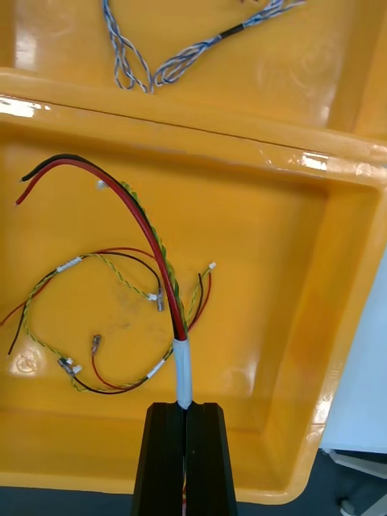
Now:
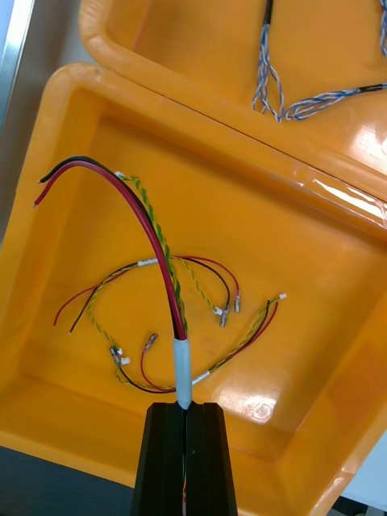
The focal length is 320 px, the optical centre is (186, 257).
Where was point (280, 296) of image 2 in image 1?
[210, 266]
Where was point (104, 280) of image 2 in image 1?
[30, 295]
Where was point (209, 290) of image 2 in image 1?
[136, 278]
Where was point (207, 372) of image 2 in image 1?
[162, 360]
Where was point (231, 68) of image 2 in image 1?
[84, 49]
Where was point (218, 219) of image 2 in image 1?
[121, 205]
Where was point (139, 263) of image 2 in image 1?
[59, 269]
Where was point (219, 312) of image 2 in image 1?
[153, 297]
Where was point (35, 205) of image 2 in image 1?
out of view
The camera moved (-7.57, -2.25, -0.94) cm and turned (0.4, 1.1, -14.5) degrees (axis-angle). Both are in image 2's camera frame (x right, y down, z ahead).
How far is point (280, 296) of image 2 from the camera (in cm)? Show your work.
Same point in image 1: (210, 266)
Lens distortion: small
With the camera's turn undone = (210, 266) rotated by (-0.4, -1.1, 14.5) degrees = (201, 273)
Parallax in x = 201 - 280 = -79 px
Pixels from centre = 201 - 186 = 15 px
Depth = (focal length * move right - pixels from centre * move ahead) / parallax = (320 * (-7.57) - 15 * (-0.94)) / (-79) = (-2422.4 - (-14.1)) / (-79) = -2408.3 / (-79) = 30.5 cm
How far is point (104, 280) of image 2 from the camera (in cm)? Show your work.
Same point in image 1: (30, 295)
Lens distortion: small
With the camera's turn undone = (30, 295) rotated by (-0.4, -1.1, 14.5) degrees = (17, 256)
Parallax in x = 17 - 104 = -87 px
Pixels from centre = 17 - 186 = -169 px
Depth = (focal length * move right - pixels from centre * move ahead) / parallax = (320 * (-7.57) - (-169) * (-0.94)) / (-87) = (-2422.4 - 158.86) / (-87) = -2581.26 / (-87) = 29.7 cm
